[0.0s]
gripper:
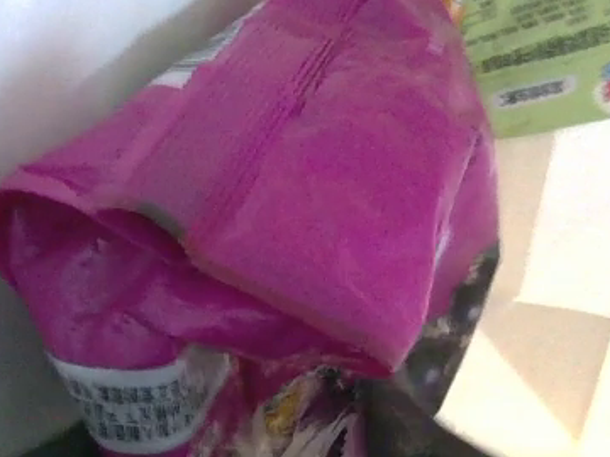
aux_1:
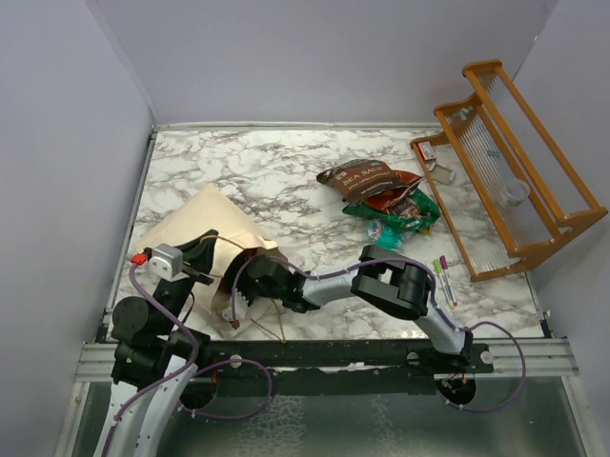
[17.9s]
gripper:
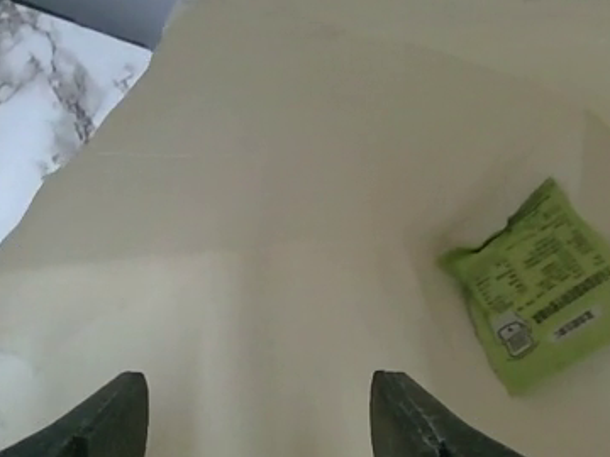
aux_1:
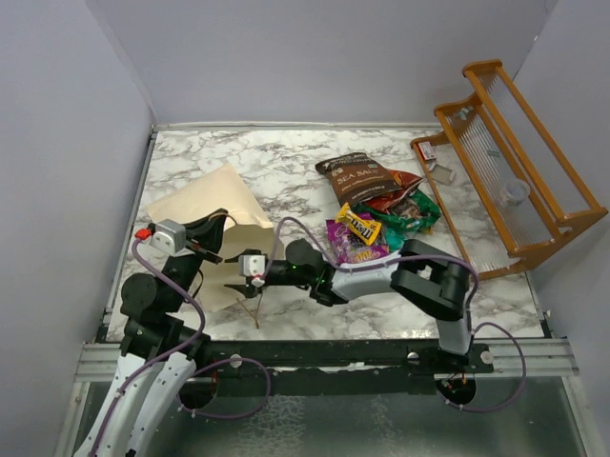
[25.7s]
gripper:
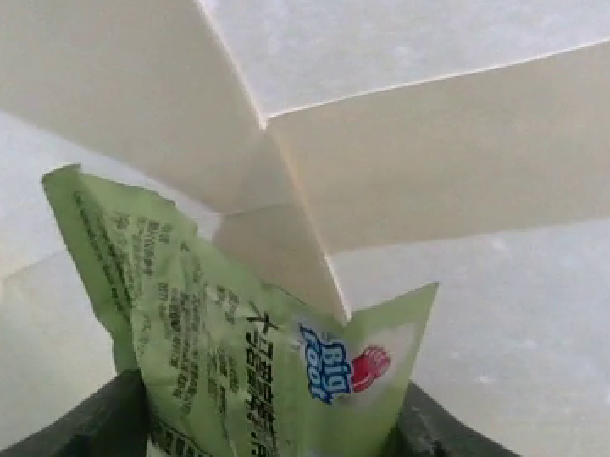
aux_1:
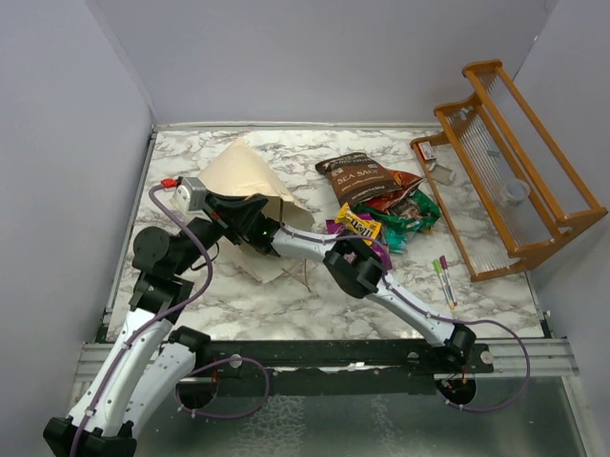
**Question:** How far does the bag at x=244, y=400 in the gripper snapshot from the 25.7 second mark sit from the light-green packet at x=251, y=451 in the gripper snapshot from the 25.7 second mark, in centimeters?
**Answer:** approx 1.0 cm

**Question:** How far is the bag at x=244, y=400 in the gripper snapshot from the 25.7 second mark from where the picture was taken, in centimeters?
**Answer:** It's about 11.5 cm away.

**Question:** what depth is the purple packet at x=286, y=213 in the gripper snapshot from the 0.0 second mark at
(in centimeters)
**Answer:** I'd estimate 8.9 cm.

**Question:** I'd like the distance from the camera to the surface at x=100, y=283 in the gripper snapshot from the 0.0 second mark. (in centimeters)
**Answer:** The depth is 8.0 cm.

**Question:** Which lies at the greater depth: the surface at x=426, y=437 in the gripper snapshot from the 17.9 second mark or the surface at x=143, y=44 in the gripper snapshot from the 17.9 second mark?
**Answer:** The surface at x=143, y=44 in the gripper snapshot from the 17.9 second mark is the farther one.

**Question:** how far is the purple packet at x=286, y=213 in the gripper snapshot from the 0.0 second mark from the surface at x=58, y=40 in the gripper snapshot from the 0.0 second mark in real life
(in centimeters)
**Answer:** Around 5.7 cm.

